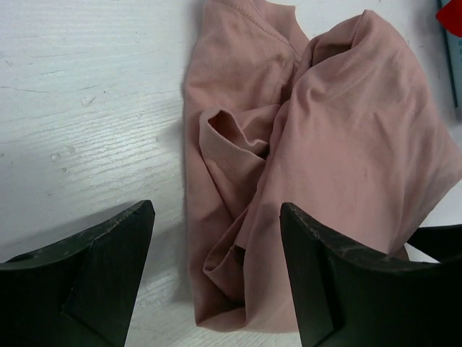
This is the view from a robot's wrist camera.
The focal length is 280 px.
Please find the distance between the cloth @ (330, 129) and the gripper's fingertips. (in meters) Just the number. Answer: 0.090
